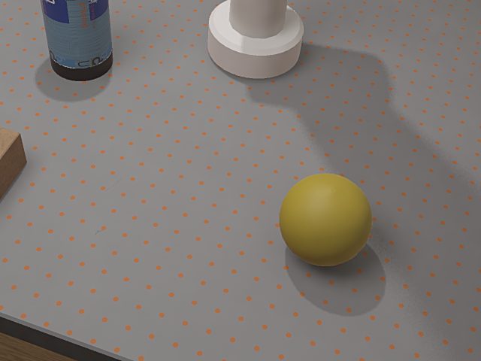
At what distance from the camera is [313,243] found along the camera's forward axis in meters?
0.484

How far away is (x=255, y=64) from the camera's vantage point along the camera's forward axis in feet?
2.084

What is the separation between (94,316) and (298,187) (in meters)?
0.166

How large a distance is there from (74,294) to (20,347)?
83.7 cm

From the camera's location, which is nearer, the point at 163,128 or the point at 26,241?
the point at 26,241

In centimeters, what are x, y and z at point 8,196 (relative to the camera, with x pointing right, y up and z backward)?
(-17.8, -1.2, -54.6)

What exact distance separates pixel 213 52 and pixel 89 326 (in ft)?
0.943

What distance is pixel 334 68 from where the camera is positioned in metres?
0.672

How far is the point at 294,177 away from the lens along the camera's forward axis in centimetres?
58.0

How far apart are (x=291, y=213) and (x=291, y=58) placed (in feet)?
0.678

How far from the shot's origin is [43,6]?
585mm

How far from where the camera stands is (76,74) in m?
0.628

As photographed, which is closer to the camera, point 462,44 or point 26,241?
point 26,241

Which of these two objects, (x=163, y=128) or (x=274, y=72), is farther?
(x=274, y=72)

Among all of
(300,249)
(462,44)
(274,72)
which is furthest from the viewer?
(462,44)

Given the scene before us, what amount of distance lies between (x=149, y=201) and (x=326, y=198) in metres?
0.147

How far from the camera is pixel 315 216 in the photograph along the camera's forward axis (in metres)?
0.481

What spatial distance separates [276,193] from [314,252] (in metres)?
0.091

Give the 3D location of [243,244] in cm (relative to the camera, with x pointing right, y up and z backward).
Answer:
(0.3, -4.8, -53.3)

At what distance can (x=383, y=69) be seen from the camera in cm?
67.6

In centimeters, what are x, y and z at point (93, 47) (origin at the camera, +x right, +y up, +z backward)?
(-12.6, 11.4, -61.2)

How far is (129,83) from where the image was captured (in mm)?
637

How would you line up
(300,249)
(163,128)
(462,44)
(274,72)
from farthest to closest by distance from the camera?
1. (462,44)
2. (274,72)
3. (163,128)
4. (300,249)
